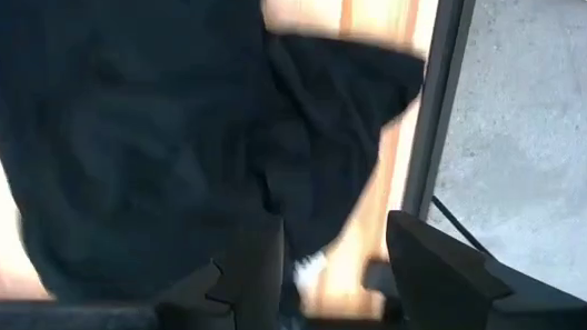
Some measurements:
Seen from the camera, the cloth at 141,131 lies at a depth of 22.9 cm.
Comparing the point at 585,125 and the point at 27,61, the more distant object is the point at 585,125.
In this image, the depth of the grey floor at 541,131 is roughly 95.3 cm.
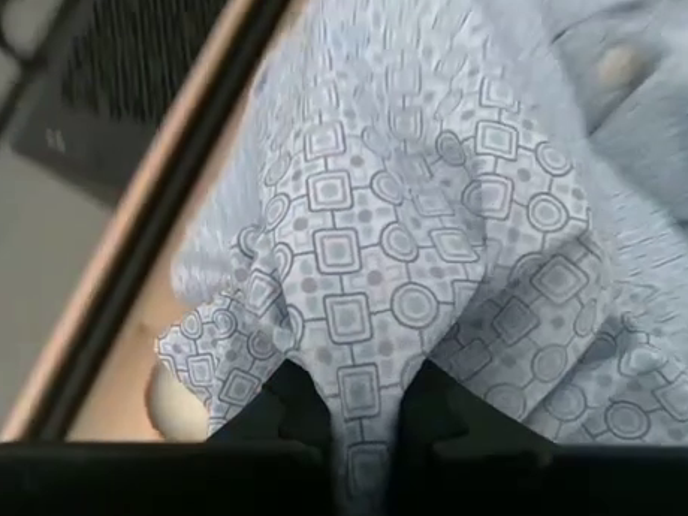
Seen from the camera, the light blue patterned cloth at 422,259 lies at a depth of 9.0 cm.
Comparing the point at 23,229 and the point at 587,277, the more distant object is the point at 23,229.
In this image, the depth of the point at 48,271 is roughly 109.3 cm.
